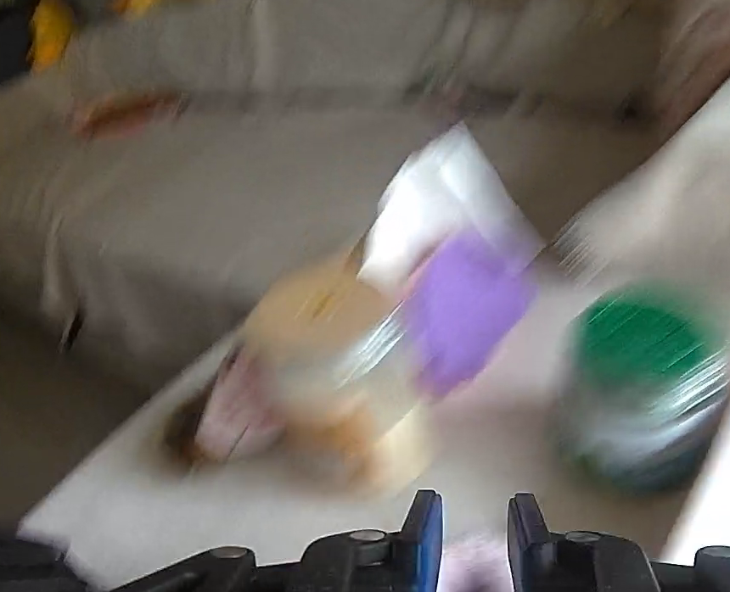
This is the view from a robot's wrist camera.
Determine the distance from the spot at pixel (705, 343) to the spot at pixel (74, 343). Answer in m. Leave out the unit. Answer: 1.189
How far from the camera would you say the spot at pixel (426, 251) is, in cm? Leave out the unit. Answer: 39.0
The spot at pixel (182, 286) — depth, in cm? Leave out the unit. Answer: 80.3
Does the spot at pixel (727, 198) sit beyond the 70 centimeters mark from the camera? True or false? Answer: False.
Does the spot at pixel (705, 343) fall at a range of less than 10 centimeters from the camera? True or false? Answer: False.
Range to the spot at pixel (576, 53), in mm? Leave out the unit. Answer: 919
